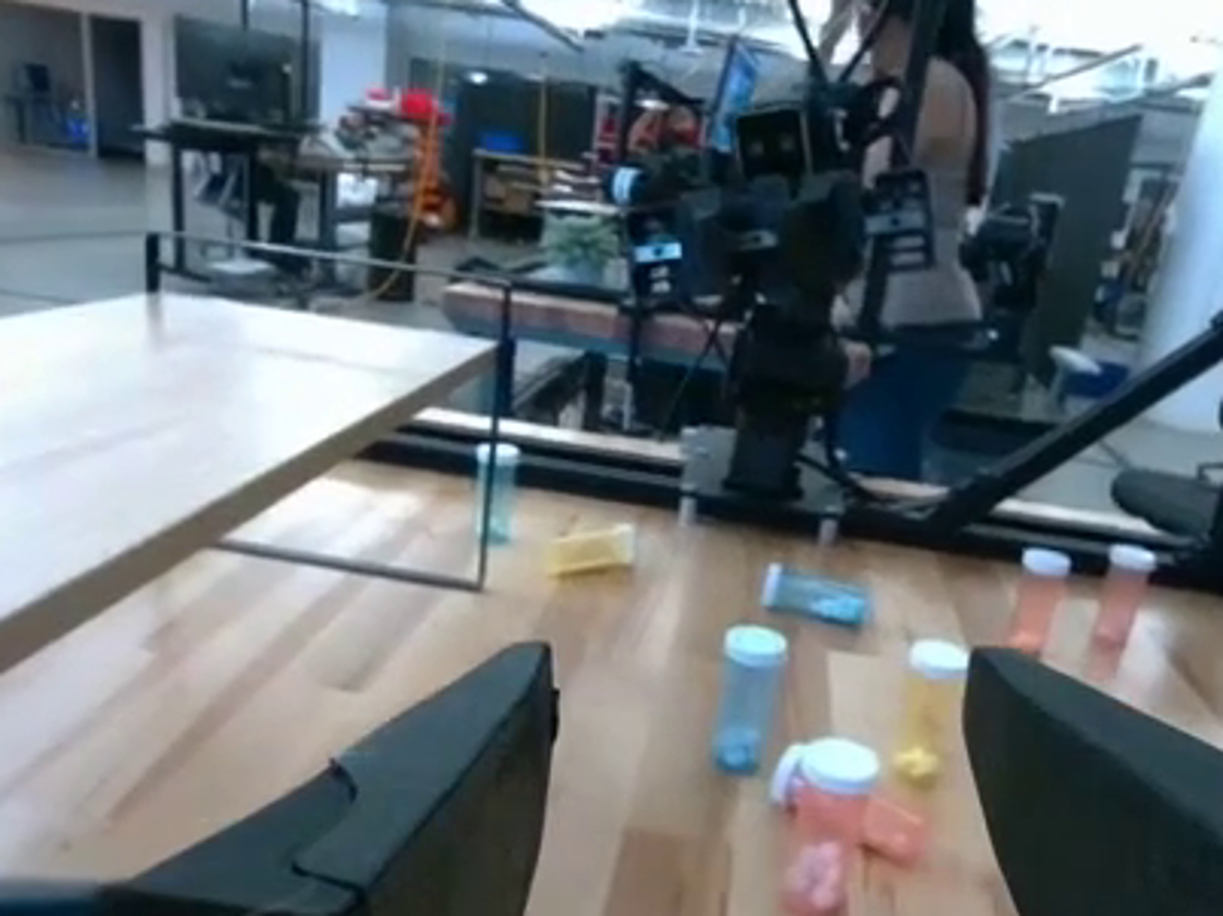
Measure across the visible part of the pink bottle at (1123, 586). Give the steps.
Real span ≈ 6.7 cm
Edge pixels: (1104, 644), (1137, 546)
Span in the image = √((1137 − 1104)² + (644 − 546)²) = 103 px
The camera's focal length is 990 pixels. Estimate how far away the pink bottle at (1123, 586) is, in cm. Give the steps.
Depth = focal length × real span / span in the image = 990 × 6.7 / 103 = 64.4 cm
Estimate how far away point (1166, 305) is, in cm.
399.1
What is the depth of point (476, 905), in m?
0.077
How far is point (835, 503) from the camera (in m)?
0.747
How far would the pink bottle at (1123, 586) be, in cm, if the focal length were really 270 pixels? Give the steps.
Depth = focal length × real span / span in the image = 270 × 6.7 / 103 = 17.6 cm
